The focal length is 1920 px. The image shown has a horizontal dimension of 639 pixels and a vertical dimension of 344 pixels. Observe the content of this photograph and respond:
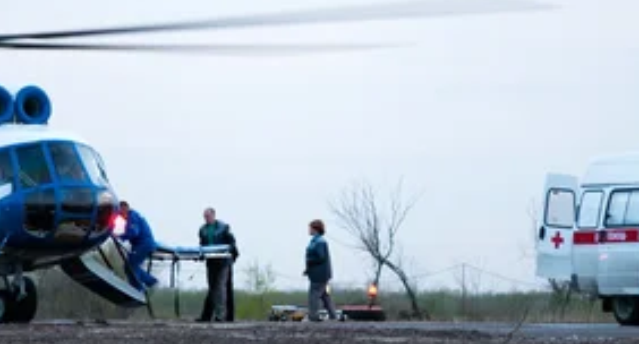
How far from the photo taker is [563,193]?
31316 mm

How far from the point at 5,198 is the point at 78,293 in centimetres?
1510

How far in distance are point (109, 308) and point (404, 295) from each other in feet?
21.7

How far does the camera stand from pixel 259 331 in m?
26.4

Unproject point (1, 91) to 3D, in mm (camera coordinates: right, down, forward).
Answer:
(-4960, -1251, 29826)

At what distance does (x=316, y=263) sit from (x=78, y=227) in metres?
7.18

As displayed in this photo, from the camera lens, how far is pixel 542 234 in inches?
1228

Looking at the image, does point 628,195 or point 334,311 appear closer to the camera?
point 628,195

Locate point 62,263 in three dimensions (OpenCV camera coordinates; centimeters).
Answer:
(-417, 149, 3113)

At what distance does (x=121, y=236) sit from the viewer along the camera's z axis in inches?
1341

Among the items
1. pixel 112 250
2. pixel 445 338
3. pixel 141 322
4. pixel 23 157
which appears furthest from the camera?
pixel 112 250

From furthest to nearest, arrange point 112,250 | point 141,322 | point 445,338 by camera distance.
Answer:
point 112,250 > point 141,322 > point 445,338

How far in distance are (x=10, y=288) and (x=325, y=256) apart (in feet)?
22.9

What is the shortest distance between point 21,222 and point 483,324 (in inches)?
292

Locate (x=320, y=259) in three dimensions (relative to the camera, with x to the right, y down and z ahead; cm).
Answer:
(2, 158, 3493)

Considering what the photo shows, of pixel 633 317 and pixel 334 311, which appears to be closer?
pixel 633 317

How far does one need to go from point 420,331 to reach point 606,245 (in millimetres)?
4808

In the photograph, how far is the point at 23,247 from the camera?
94.0ft

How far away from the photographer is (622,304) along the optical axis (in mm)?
29988

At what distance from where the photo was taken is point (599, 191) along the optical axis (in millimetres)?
30028

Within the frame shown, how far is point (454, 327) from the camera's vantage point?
28603 mm

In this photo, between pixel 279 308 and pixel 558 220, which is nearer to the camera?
pixel 558 220

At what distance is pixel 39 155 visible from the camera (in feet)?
93.8
